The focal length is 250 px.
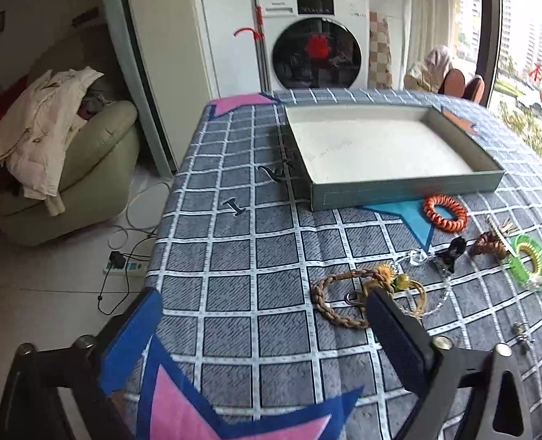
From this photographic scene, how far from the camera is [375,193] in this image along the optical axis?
0.237 metres

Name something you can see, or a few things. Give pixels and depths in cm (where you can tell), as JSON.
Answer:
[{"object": "armchair", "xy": [70, 172], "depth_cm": 70.4}, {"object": "black clip", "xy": [453, 251], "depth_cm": 18.1}, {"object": "brown coil tie", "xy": [485, 245]}, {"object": "washing machine", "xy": [315, 47], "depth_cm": 105.7}, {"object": "empty grey-green tray", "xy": [407, 190], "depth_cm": 23.5}, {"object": "power strip", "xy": [125, 265], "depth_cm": 88.6}]

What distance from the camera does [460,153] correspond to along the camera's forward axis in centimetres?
30.9

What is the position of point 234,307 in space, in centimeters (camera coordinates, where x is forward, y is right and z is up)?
(19.1, -2.9, -7.0)

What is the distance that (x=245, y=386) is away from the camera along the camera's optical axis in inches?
5.74

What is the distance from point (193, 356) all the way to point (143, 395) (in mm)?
54

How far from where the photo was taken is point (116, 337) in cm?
6.6

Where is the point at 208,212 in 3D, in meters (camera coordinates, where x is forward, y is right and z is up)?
(0.268, -0.068, 0.008)

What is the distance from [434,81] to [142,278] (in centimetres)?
148.7

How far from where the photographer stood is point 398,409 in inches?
4.61

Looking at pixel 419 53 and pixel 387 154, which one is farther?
pixel 419 53

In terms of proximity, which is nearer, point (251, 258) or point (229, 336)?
point (229, 336)

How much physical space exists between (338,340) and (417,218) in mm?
154

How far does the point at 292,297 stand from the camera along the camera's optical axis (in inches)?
7.46

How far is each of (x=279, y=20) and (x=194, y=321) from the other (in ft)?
4.330

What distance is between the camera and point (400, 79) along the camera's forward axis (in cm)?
127.1

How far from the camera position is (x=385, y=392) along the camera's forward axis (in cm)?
12.8

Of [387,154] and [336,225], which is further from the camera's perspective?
[387,154]
